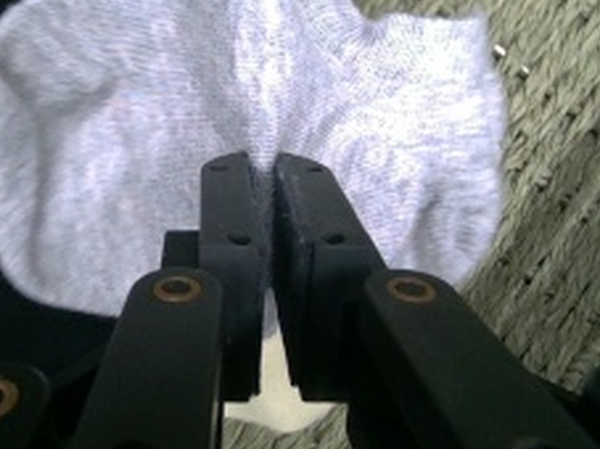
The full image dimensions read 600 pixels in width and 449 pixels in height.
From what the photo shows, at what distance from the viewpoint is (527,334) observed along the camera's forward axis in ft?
0.607

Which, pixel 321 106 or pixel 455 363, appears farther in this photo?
pixel 321 106

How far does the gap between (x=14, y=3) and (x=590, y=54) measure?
0.520 feet

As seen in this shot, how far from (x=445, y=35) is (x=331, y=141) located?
0.043 metres

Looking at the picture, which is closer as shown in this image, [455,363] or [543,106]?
[455,363]

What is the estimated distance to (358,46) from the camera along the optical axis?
0.471 ft

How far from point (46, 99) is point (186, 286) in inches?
2.44

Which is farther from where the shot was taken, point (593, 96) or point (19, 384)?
point (593, 96)

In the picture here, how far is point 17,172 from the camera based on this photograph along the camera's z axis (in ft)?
0.354

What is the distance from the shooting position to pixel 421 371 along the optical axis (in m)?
0.064

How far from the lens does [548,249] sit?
0.598 feet

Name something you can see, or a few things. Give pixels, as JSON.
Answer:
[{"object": "light grey sock", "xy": [218, 99]}]

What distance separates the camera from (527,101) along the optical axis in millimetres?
176

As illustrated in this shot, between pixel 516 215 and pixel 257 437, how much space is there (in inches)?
4.00

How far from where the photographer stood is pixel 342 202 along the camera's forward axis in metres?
0.098

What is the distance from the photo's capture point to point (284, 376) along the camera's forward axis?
0.159 meters

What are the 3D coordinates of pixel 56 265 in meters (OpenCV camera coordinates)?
(-0.050, 0.008, 0.112)

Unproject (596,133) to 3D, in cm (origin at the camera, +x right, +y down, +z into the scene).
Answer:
(8.6, -2.7, 18.1)
